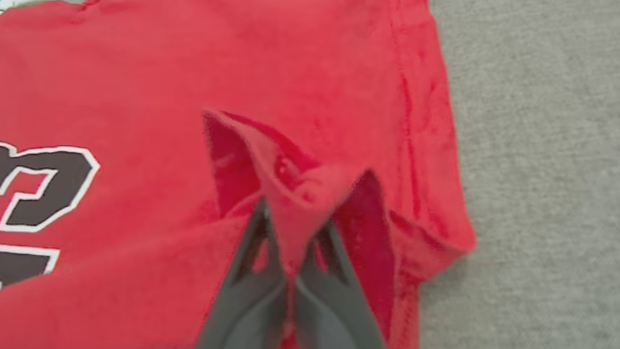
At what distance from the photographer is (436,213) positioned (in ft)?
0.47

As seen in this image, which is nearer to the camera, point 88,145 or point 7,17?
point 88,145

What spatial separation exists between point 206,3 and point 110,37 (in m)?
0.05

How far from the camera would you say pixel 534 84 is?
17.4 centimetres

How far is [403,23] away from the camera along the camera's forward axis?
201 millimetres

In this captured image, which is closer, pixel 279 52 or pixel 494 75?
pixel 494 75

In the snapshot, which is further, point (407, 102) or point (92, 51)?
point (92, 51)

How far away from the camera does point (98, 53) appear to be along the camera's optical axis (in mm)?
242

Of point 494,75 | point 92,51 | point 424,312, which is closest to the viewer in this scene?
point 424,312

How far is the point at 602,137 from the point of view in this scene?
0.15m

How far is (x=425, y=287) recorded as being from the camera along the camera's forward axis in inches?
5.38

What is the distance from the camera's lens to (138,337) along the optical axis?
0.13 m

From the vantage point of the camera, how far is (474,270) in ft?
0.45

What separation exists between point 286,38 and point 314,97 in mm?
41

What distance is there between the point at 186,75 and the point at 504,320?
0.16m

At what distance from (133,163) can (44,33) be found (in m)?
0.14

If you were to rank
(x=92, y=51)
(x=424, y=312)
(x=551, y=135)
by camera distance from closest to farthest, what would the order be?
(x=424, y=312)
(x=551, y=135)
(x=92, y=51)

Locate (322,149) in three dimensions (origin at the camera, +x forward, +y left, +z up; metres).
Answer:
(0.168, -0.004, 0.009)

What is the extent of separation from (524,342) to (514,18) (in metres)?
0.13

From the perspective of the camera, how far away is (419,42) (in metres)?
0.19

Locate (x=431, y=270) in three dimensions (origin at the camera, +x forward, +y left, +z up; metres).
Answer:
(0.136, -0.033, -0.026)

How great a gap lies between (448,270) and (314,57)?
0.10m

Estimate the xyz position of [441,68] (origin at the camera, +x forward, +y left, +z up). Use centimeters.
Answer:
(18.4, -4.8, 4.0)
